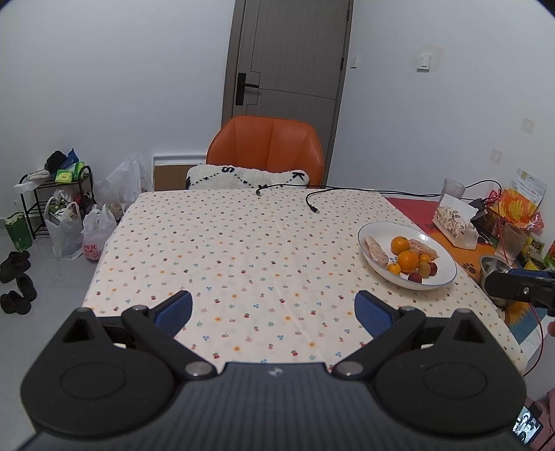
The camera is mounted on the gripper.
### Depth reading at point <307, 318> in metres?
Roughly 0.32 meters

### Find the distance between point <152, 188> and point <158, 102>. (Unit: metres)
Roughly 0.60 meters

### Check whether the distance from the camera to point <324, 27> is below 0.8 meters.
No

